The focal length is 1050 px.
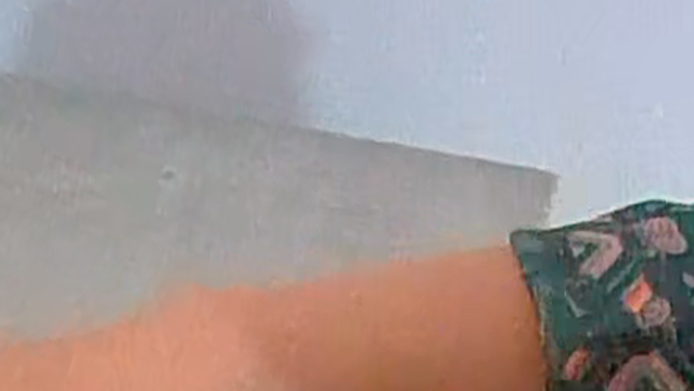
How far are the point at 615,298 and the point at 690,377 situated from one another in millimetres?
31

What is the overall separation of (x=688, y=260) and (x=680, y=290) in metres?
0.01

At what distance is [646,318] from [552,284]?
29mm

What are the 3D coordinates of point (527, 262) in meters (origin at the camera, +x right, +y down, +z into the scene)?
(0.058, 0.022, 0.351)

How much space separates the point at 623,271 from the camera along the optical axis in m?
0.34

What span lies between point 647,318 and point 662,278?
0.047 ft

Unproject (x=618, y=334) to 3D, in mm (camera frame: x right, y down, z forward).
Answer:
(81, 42, 330)

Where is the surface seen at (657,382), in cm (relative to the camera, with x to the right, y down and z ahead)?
(9.3, 5.6, 33.3)

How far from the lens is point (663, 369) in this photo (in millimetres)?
332

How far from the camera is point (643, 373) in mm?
332

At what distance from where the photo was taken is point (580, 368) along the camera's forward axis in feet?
1.08

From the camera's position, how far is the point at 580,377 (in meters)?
0.33

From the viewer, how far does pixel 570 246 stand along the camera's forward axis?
35.4 centimetres

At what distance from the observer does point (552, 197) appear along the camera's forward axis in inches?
22.48

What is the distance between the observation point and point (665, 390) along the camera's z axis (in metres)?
0.34

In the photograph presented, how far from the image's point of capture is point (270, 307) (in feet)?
1.15

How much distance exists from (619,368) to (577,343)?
1.5 cm
